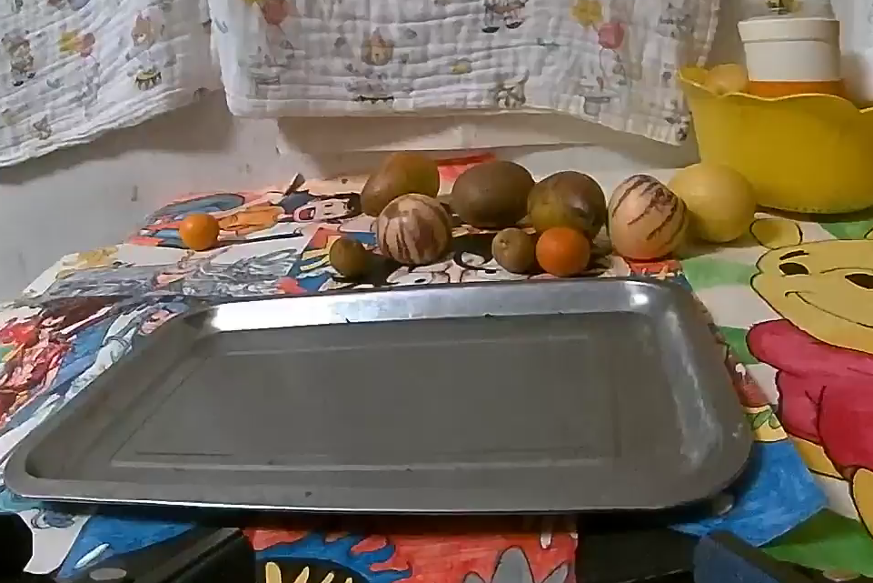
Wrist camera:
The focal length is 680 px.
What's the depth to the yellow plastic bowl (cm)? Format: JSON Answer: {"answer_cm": 41.7}
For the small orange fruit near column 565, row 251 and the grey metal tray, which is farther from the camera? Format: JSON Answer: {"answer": "small orange fruit"}
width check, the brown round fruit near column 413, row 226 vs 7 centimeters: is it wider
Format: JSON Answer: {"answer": false}
